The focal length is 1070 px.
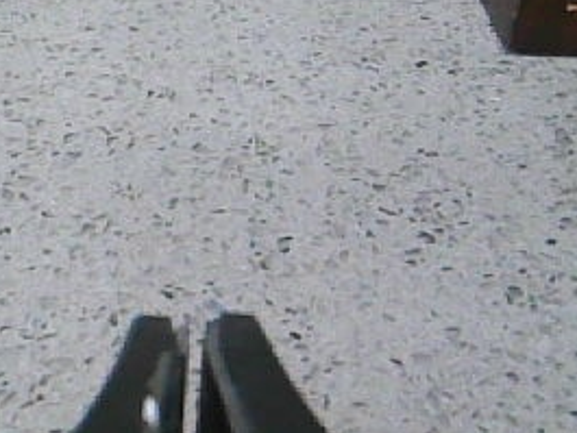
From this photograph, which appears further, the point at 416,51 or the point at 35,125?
the point at 416,51

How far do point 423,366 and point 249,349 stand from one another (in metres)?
0.085

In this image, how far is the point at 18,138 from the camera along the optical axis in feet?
0.727

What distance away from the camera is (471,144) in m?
0.232

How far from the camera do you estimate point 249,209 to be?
0.691ft

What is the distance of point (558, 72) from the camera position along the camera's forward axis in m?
0.255

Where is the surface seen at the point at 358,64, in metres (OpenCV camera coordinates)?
(0.017, -0.036, 0.252)

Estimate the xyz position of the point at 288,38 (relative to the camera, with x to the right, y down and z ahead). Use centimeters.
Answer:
(0.0, -4.3, 26.0)

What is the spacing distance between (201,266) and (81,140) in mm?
45

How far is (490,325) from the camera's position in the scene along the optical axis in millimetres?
193

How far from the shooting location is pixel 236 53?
252mm

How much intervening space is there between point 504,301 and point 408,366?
0.025m

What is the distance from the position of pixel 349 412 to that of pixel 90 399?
0.135ft

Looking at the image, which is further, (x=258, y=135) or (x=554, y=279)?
(x=258, y=135)

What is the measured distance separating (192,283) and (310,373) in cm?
2.8

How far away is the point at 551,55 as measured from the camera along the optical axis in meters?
0.260

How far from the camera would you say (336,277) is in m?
0.198

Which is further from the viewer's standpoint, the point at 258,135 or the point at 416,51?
the point at 416,51

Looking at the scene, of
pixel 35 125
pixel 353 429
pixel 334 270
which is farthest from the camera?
pixel 35 125

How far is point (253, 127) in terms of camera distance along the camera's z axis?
0.756ft

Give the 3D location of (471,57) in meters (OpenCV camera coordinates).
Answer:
(0.044, -0.038, 0.258)

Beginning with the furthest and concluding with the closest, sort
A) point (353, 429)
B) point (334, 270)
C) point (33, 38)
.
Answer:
point (33, 38) → point (334, 270) → point (353, 429)

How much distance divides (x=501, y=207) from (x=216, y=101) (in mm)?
65
